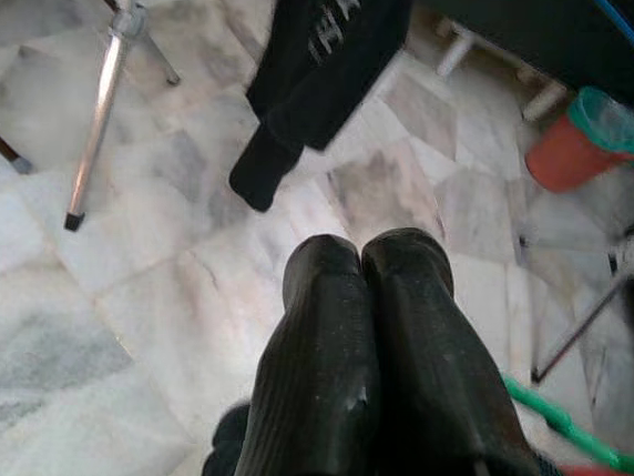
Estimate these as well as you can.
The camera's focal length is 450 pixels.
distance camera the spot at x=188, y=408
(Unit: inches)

I'd estimate 29.8 inches.

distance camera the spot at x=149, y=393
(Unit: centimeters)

Its depth is about 74.7 centimeters.

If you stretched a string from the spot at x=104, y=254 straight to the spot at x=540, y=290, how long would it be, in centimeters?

Straight line: 107.2 centimeters.

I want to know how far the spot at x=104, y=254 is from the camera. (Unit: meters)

Somewhere near 0.822 meters.

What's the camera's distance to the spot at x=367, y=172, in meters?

The spot at x=367, y=172 sits about 1.159 meters away.

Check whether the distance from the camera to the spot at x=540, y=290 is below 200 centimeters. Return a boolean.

True

